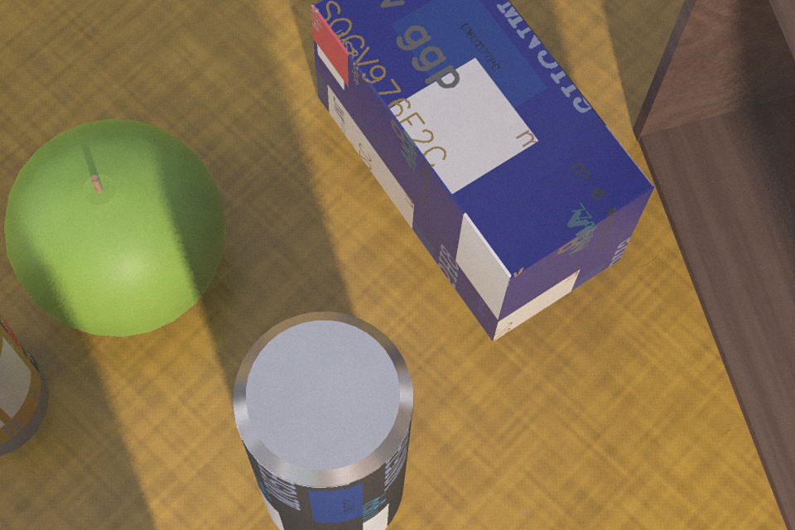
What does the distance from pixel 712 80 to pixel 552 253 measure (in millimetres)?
112

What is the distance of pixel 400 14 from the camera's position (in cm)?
53.4

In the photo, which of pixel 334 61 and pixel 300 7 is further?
pixel 300 7

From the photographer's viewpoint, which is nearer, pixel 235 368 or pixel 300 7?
pixel 235 368

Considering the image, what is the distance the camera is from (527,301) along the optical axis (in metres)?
0.55

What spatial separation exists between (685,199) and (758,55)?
6.7 centimetres

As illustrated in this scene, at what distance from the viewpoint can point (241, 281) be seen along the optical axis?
0.58 metres

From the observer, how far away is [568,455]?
558 mm

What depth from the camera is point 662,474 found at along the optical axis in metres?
0.56

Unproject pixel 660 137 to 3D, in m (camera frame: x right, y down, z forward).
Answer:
(0.107, -0.052, 0.597)

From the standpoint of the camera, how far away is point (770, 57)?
560 millimetres

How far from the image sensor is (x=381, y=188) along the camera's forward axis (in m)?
0.59

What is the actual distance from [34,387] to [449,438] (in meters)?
0.16

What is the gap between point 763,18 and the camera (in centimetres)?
52.4

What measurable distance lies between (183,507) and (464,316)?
130 mm

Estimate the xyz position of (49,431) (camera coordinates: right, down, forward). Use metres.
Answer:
(-0.132, 0.063, 0.557)

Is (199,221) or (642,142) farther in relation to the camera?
(642,142)
